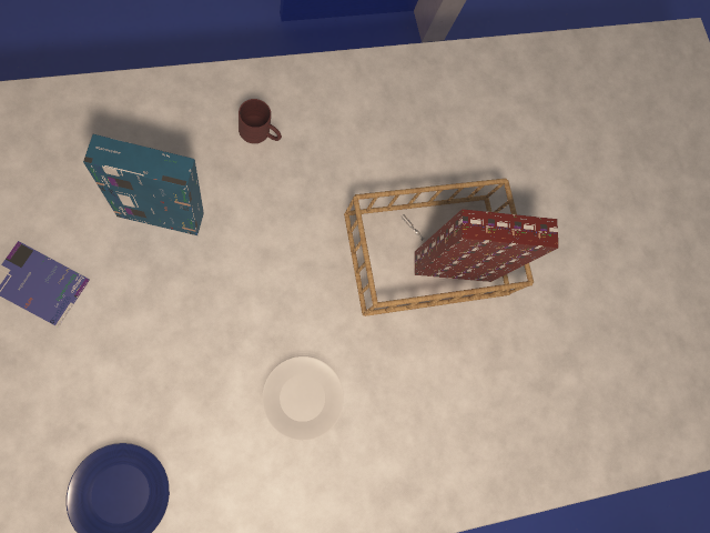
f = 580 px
For pixel 310,394 versus the box at 146,183, the deeper object is pixel 310,394.
Checking pixel 168,500 against the mug at 255,118, the one with less depth is pixel 168,500.
The Euclidean distance from the plate at 118,491 to pixel 428,423 measures 0.66 metres.
The 3D distance between the mug at 255,118 and the box at 146,183 comes to 0.43 metres.
